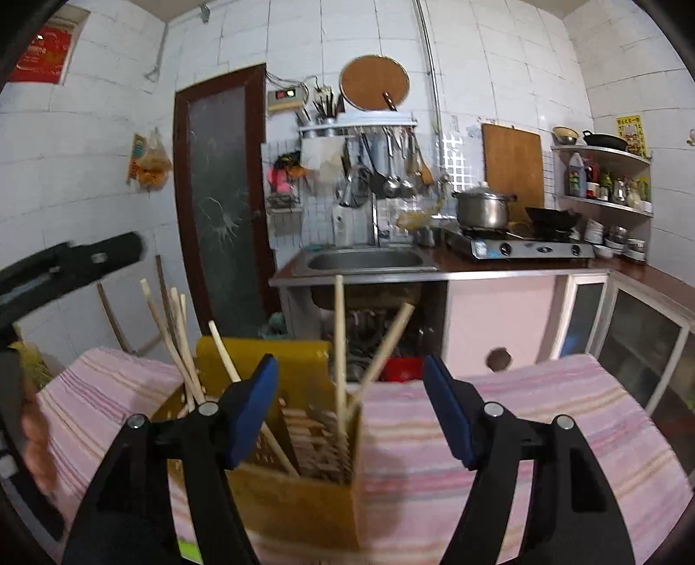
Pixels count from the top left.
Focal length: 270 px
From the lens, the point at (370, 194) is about one hundred twenty-three centimetres away.
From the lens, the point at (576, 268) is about eighty-two centimetres away.
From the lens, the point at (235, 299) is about one hundred fifty-eight centimetres away.
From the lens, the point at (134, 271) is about one hundred twenty-five centimetres away.
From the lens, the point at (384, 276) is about eighty-six centimetres away.
